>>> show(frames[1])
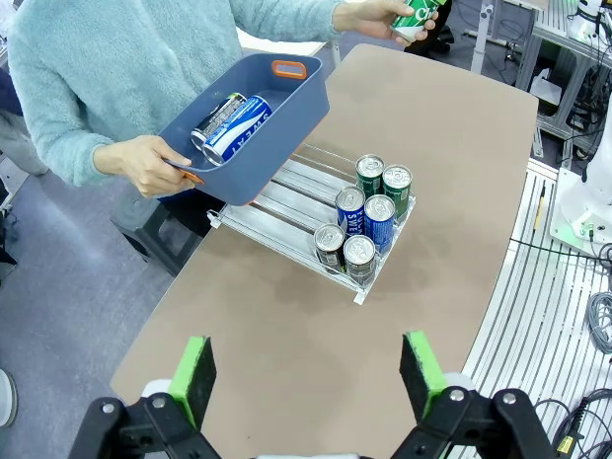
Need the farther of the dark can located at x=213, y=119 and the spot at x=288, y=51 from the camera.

the spot at x=288, y=51

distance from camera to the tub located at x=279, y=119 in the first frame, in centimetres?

52.5 centimetres

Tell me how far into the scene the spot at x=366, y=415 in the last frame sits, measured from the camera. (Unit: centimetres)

55.4 centimetres

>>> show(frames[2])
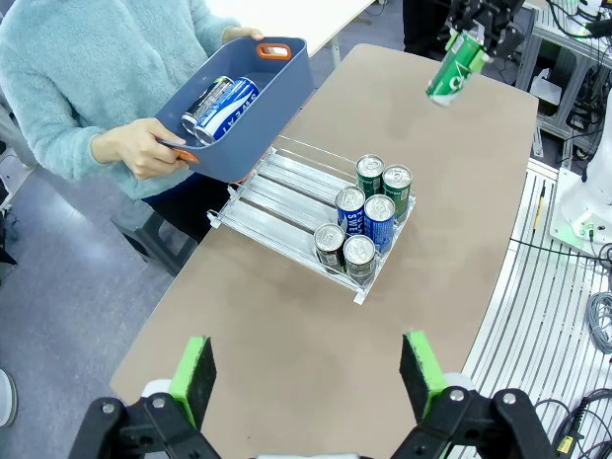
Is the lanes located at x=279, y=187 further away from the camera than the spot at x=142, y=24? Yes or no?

yes

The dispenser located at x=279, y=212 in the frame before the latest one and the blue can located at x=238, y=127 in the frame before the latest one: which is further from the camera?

the dispenser

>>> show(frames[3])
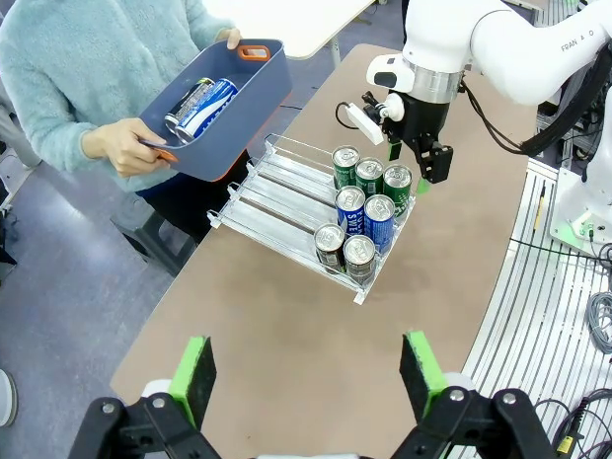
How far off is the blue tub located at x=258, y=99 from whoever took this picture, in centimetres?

62.2 centimetres

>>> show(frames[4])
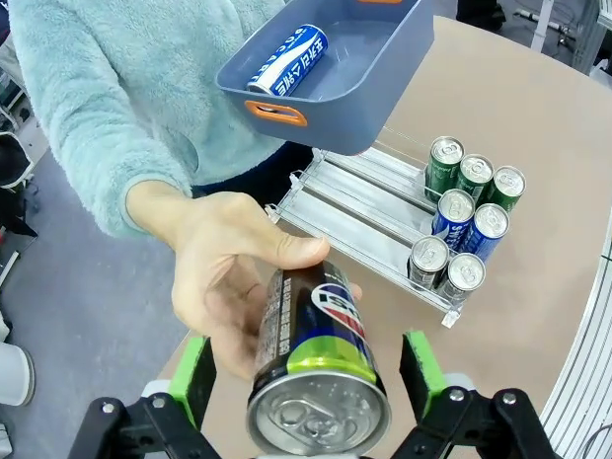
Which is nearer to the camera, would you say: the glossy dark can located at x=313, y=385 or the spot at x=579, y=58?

the glossy dark can located at x=313, y=385

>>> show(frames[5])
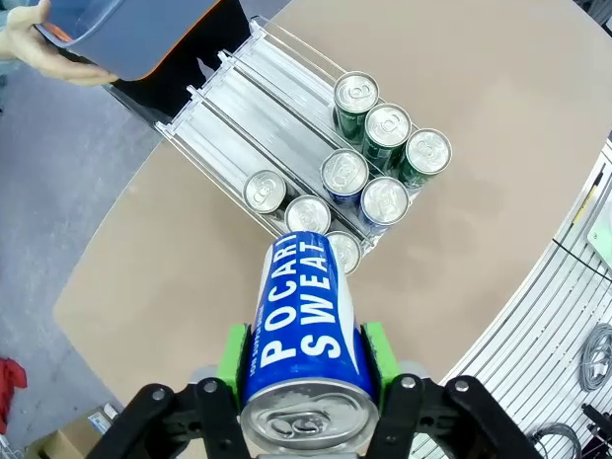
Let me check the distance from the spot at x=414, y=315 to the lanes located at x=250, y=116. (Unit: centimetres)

39.4 centimetres

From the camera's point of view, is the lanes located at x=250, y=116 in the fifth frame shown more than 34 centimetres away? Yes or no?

yes

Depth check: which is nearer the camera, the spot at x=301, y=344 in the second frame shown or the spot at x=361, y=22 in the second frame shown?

the spot at x=301, y=344 in the second frame shown

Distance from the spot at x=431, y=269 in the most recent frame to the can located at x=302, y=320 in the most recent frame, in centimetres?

41.2 centimetres

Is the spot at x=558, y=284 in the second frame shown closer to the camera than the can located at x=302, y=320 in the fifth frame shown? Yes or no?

no

